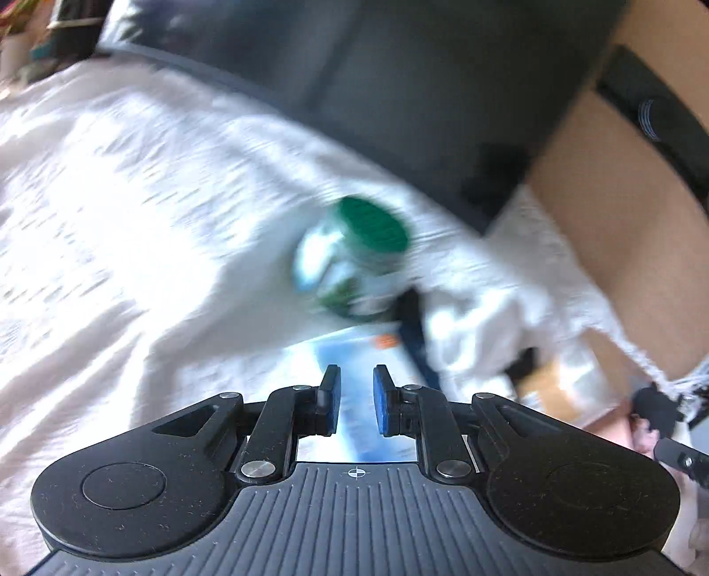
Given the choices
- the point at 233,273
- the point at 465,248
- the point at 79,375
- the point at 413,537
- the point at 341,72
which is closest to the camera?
the point at 413,537

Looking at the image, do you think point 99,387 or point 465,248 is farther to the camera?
point 465,248

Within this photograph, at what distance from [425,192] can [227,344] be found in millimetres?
209

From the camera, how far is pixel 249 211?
23.9 centimetres

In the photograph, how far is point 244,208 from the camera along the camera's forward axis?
0.239m

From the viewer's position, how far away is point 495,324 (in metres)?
0.247

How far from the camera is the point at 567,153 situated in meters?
0.329

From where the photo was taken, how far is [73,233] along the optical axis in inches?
7.60

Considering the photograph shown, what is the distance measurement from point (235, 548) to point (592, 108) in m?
0.473

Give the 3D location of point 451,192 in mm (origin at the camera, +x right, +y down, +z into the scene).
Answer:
(81, -95, 280)

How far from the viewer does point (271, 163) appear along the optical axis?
11.35 inches

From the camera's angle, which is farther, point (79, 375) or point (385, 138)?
point (385, 138)

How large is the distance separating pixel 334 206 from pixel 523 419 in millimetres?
183

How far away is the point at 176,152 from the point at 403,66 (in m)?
0.213

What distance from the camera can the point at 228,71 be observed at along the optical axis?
0.998 feet

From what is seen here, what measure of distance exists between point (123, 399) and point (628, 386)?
35.9 centimetres

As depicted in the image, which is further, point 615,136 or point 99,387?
point 615,136

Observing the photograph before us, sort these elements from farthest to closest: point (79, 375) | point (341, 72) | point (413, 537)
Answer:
point (341, 72) > point (79, 375) > point (413, 537)

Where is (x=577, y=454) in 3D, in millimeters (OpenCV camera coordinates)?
(50, 35, 59)

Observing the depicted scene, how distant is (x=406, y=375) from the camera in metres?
0.232

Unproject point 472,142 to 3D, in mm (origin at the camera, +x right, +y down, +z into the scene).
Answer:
(97, -135, 254)

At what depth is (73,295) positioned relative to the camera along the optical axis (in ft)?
0.547

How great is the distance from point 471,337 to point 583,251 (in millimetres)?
279
